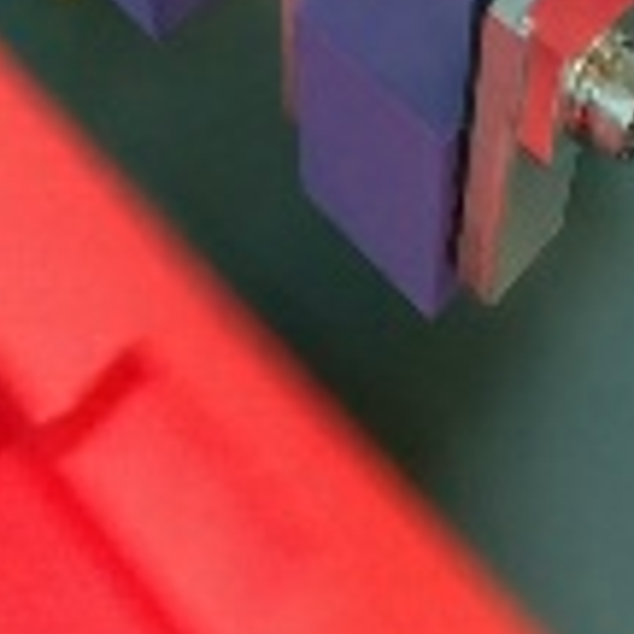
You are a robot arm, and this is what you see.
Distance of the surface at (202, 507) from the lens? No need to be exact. approx. 15cm
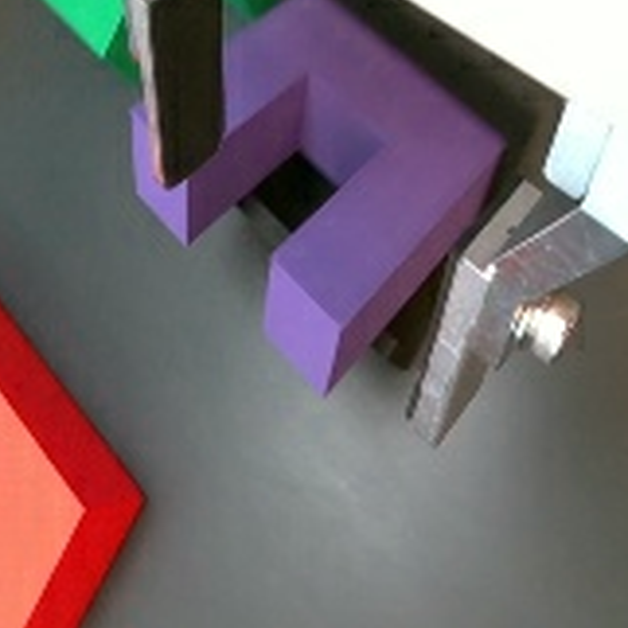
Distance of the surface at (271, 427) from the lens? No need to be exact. approx. 29cm
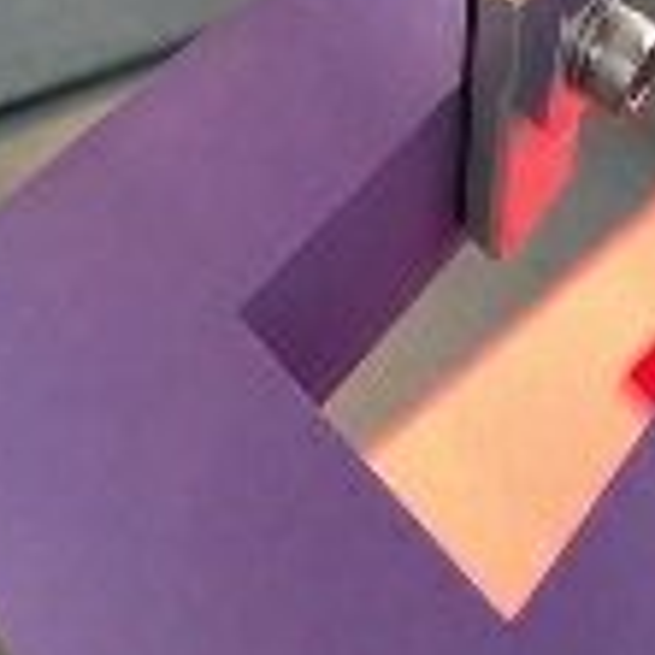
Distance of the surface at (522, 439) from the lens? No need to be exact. approx. 29cm
